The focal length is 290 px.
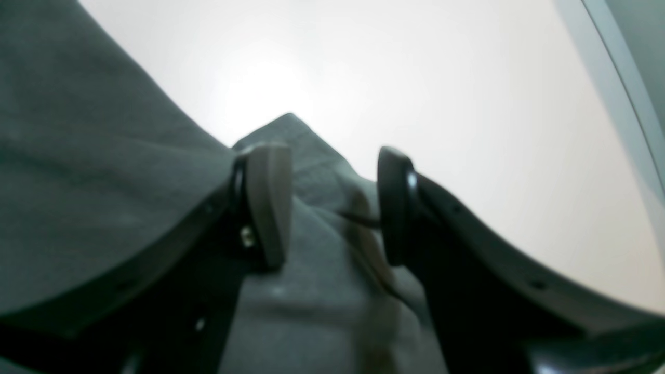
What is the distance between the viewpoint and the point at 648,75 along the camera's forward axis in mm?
314

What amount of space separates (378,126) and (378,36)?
6.4cm

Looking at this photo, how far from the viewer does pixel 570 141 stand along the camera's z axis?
259mm

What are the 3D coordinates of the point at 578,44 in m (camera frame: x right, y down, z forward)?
(0.245, -0.142, 0.280)

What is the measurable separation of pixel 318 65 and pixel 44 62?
13.0cm

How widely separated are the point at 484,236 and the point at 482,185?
16.8 centimetres

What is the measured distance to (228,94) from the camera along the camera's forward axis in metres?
0.156

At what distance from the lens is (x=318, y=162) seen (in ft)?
0.486

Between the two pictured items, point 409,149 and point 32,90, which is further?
point 409,149

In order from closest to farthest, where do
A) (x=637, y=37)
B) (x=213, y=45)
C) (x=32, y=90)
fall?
(x=32, y=90)
(x=213, y=45)
(x=637, y=37)

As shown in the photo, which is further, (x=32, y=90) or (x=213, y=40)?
(x=213, y=40)

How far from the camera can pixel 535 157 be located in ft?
0.788

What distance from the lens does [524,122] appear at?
0.787 ft

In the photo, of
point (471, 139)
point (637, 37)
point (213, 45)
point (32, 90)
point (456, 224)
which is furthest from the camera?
point (637, 37)

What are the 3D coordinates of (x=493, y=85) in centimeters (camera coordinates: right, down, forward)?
(13.1, -8.3, 23.1)

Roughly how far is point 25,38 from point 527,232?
0.328m

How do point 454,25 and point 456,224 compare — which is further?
point 454,25

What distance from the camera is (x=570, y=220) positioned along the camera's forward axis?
0.248m

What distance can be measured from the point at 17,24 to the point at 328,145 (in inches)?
5.99

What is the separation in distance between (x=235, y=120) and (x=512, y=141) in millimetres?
215

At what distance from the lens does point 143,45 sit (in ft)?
0.472

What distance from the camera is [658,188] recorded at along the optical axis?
0.999ft

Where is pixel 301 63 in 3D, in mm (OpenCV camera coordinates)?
(-20, -76, 173)
